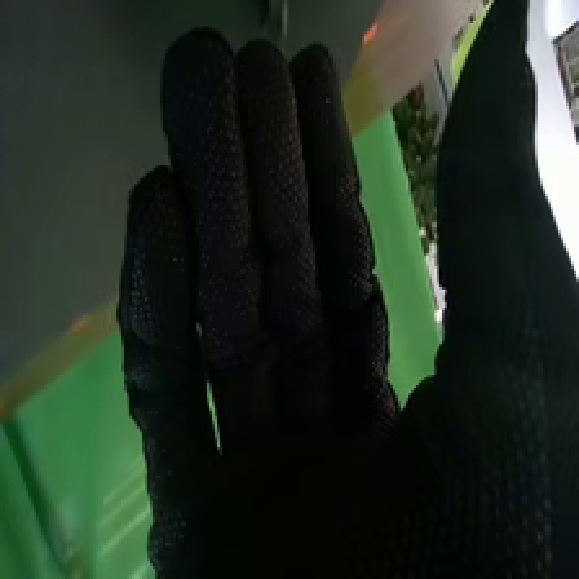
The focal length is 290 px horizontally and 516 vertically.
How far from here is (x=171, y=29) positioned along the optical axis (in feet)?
0.424

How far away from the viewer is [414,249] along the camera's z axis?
1.397 meters

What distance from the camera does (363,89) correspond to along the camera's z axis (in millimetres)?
355

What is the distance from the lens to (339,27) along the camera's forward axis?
218mm

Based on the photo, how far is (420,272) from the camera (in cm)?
139.0

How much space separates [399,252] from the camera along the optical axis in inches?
54.04

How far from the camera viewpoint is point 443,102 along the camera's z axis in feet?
8.839

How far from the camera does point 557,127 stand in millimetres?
2803
